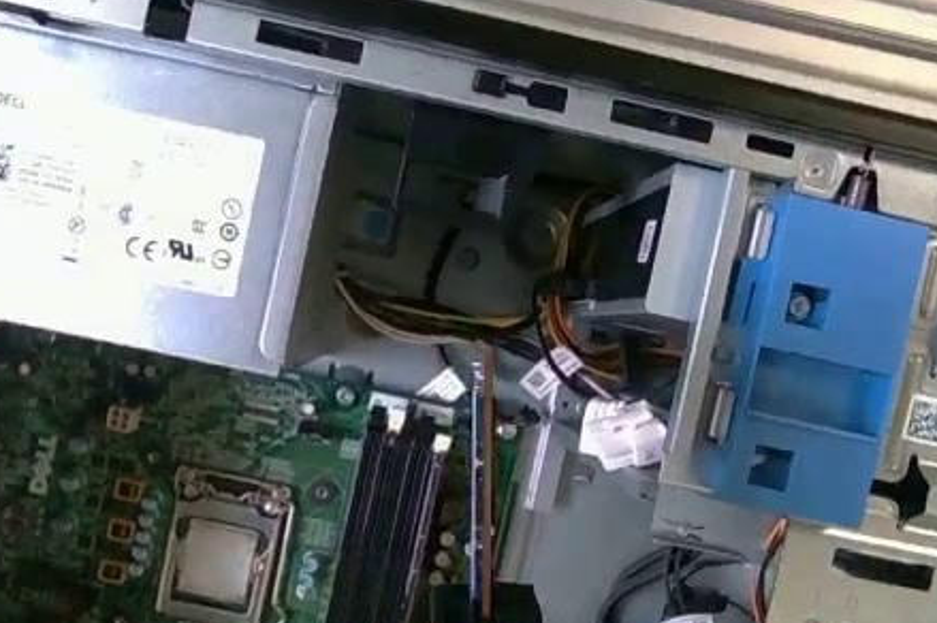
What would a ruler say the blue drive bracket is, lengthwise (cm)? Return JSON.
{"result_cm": 8.1}
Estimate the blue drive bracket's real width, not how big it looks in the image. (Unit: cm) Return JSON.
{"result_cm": 4.5}
